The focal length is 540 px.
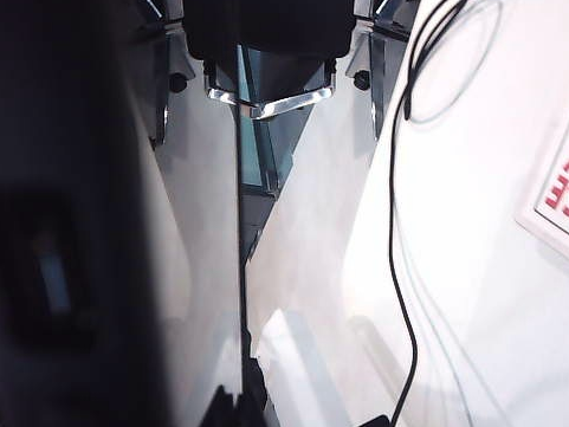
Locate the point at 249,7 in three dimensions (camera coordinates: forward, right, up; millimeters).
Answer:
(1380, -92, 533)

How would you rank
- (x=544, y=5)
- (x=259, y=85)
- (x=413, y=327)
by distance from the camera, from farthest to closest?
(x=259, y=85), (x=413, y=327), (x=544, y=5)

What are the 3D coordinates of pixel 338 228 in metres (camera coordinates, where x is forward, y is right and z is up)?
(2.100, 0.212, -0.060)

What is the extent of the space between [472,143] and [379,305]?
16.7cm

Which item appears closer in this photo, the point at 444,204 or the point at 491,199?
the point at 491,199

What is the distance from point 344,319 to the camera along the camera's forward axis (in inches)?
20.86

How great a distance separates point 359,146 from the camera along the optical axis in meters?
1.986

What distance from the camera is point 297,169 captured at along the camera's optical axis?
2662 millimetres

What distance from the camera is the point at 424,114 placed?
427 millimetres

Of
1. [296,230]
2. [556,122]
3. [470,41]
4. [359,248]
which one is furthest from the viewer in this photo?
[296,230]

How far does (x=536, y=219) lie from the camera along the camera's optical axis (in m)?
0.283

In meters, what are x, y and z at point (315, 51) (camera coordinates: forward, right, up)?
(1.461, 0.084, 0.442)

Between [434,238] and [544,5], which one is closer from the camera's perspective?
[544,5]

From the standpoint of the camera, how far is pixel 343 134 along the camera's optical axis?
2145mm

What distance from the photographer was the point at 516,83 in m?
0.333

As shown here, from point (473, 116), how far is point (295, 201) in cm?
228.6

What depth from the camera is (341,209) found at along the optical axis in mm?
2093

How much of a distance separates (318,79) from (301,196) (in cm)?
102.4

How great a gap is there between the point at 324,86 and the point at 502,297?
1.365 metres

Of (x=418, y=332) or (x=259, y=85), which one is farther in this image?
(x=259, y=85)

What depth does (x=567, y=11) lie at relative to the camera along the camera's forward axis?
0.300 m

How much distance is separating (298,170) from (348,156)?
0.593 meters
